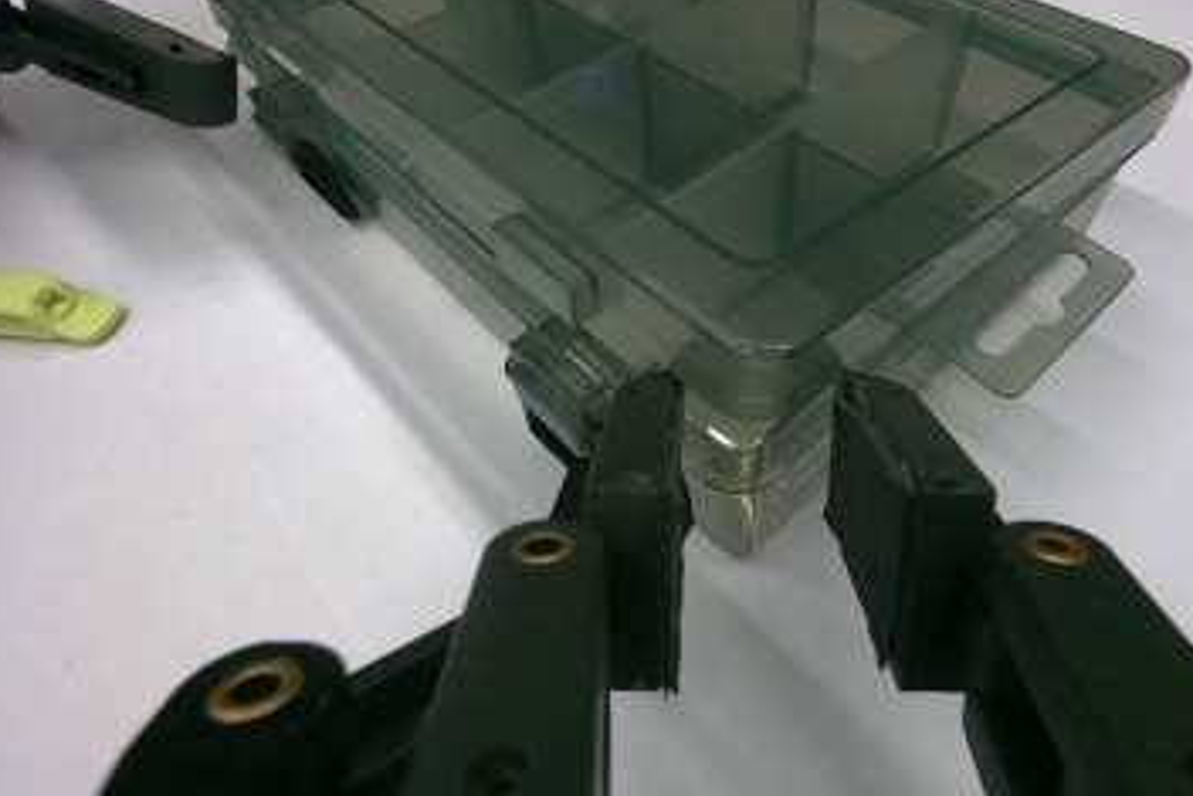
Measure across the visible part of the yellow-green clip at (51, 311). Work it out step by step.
Real size ≈ 1.4 cm
Opposite edges: (50, 336), (53, 278)
Size in the image = sqrt((53 - 50)^2 + (336 - 278)^2) = 58 px
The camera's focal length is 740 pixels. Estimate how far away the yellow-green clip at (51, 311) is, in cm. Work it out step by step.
Depth = focal length * real size / size in the image = 740 * 1.4 / 58 = 17.9 cm
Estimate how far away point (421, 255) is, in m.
0.183
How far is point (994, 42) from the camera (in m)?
0.175
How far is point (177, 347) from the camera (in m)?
0.179
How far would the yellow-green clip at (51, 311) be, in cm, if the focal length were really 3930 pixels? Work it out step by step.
Depth = focal length * real size / size in the image = 3930 * 1.4 / 58 = 94.9 cm
